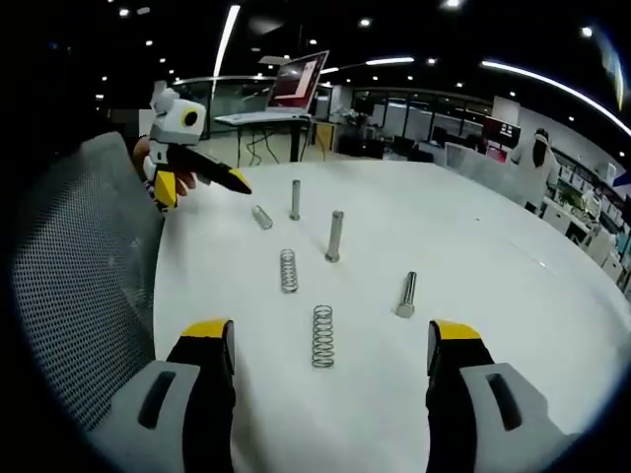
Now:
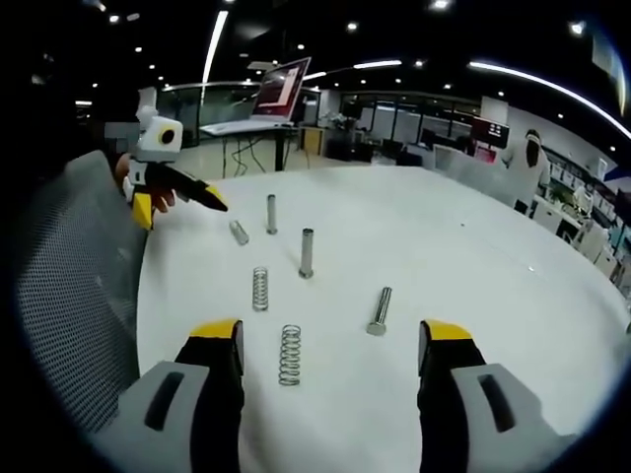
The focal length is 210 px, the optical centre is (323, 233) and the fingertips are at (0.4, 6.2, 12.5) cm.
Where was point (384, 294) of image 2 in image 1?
[409, 278]
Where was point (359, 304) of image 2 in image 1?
[385, 288]
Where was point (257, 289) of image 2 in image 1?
[285, 271]
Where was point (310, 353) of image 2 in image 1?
[343, 335]
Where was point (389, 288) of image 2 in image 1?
[414, 272]
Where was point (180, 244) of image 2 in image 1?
[201, 228]
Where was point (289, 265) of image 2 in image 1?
[314, 249]
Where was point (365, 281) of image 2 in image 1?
[390, 266]
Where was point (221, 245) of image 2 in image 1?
[243, 229]
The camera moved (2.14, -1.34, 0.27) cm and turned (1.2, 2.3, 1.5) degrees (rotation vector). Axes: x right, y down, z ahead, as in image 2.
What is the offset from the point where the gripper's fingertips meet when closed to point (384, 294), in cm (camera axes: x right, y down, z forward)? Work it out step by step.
Match in image 1: (409, 278)
Lens distortion: too large to triangulate
Depth by eye ≈ 21.1 cm
Right of the camera ≈ 6.5 cm
Down from the camera ≈ 6.5 cm
From the fingertips = (right, down, depth) − fingertips = (6.5, 6.5, 21.1) − (0.4, 6.2, 12.5) = (6.1, 0.3, 8.6) cm
Between the fingers? no
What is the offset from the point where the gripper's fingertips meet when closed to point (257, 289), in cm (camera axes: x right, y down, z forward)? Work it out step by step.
Match in image 1: (285, 271)
Lens distortion: too large to triangulate
Depth by eye ≈ 20.8 cm
Right of the camera ≈ -6.9 cm
Down from the camera ≈ 5.9 cm
From the fingertips = (right, down, depth) − fingertips = (-6.9, 5.9, 20.8) − (0.4, 6.2, 12.5) = (-7.3, -0.3, 8.3) cm
Between the fingers? no
